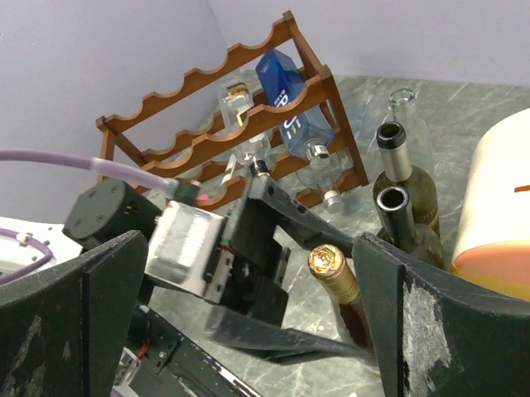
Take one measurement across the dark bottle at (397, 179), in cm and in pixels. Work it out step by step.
Real size ≈ 6.5 cm
Opposite edges: (374, 182), (431, 177)
Size in pixels = sqrt((431 - 374)^2 + (182 - 177)^2) = 57 px
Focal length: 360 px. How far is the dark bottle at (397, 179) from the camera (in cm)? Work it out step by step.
Distance = focal length * real size / size in pixels = 360 * 6.5 / 57 = 41.1 cm
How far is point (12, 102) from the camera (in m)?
0.697
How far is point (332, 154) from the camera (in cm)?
66.6
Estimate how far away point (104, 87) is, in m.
0.828
